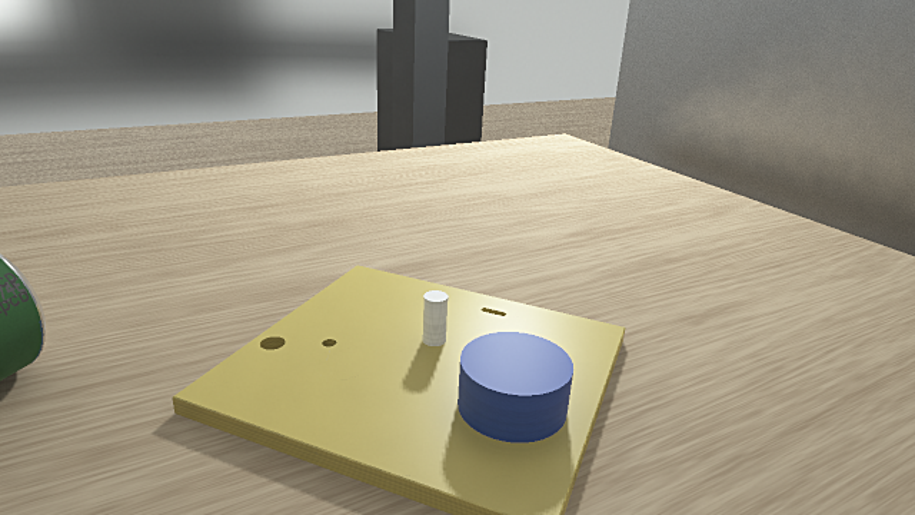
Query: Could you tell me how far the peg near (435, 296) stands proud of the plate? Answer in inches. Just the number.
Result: 1.0
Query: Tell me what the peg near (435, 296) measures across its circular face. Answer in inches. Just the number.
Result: 0.5
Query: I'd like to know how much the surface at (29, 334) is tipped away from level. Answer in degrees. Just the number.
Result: 83
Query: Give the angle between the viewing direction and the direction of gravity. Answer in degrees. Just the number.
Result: 66
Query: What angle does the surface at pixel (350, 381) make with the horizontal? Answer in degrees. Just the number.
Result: 0
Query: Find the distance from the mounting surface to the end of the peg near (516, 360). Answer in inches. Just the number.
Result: 0.9
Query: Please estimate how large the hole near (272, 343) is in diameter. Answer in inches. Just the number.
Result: 0.5
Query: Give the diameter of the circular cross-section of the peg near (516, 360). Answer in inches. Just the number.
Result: 1.9
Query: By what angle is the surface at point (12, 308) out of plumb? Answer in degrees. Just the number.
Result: 19
